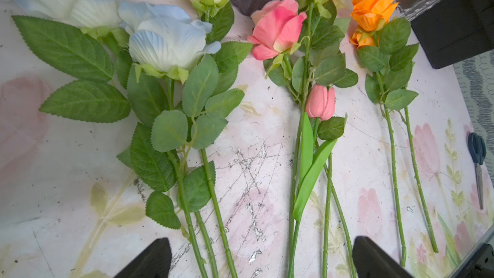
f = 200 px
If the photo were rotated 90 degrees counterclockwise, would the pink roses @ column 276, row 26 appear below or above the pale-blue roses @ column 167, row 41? above
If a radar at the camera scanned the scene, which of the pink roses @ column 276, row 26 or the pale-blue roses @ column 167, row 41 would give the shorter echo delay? the pale-blue roses
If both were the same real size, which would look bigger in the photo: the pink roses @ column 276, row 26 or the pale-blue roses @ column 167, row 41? the pale-blue roses
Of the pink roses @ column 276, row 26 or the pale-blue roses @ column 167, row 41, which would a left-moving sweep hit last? the pale-blue roses
